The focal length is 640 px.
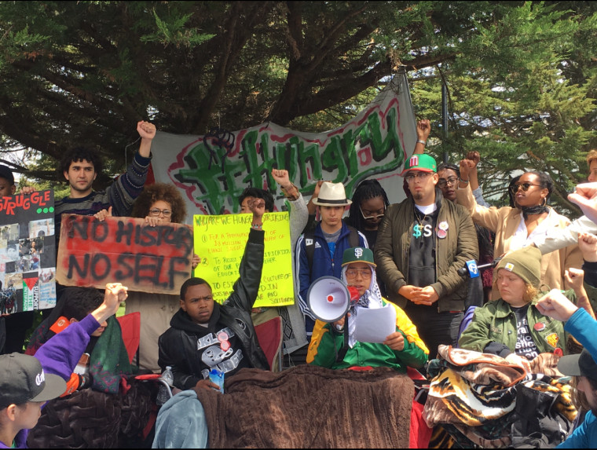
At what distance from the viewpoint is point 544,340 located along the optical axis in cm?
356

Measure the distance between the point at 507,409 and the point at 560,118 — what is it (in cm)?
549

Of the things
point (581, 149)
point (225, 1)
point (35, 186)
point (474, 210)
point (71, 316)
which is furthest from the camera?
point (35, 186)

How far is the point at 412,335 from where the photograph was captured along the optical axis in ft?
12.0

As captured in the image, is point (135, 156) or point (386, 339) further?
point (135, 156)

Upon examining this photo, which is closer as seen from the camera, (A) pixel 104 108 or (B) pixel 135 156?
(B) pixel 135 156

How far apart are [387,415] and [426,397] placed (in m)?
0.40

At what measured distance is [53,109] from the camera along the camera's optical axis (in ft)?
20.5

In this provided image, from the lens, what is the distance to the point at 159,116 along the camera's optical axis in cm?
675

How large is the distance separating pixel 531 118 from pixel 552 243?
489 centimetres

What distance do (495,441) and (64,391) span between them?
6.84 feet

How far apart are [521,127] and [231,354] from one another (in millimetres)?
6257

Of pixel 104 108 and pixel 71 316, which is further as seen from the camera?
pixel 104 108

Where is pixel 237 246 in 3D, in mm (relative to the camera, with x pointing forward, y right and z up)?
(5387, -512, -178)

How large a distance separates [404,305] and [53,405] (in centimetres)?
235

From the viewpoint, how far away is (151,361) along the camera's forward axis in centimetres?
452

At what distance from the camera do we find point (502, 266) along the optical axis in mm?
3744

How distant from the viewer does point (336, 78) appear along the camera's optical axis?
6.29 meters

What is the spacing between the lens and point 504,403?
309 centimetres

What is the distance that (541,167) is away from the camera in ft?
25.7

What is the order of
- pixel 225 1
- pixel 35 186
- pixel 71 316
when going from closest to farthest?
1. pixel 225 1
2. pixel 71 316
3. pixel 35 186

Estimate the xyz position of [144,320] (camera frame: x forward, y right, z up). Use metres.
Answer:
(4.59, -1.10, -0.68)

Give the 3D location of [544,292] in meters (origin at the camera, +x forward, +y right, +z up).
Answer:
(3.90, 1.50, -0.41)
